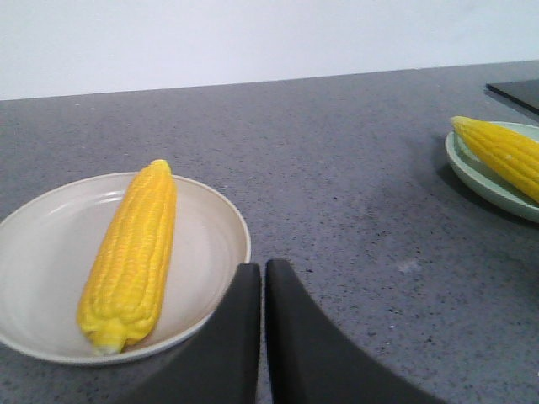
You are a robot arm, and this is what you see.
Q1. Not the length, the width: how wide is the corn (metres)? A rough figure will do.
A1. 0.05

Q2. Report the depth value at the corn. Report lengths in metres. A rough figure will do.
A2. 0.28

